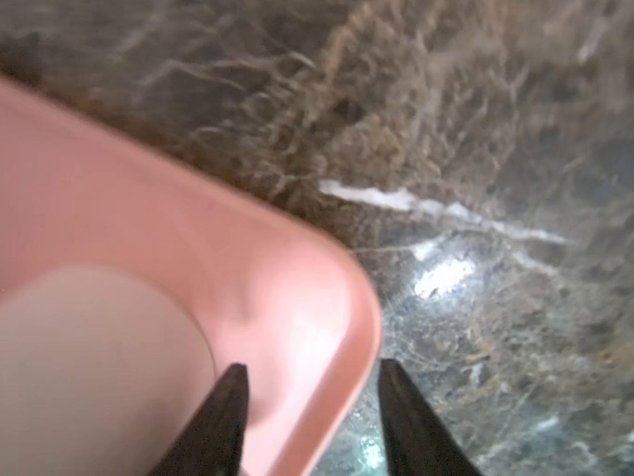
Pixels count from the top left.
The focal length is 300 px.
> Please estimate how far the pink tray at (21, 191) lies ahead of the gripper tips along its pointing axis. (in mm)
27
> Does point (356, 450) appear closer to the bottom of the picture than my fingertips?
yes
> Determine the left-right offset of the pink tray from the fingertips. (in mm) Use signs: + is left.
93
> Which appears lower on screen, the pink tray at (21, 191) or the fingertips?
the fingertips
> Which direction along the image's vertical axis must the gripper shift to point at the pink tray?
up
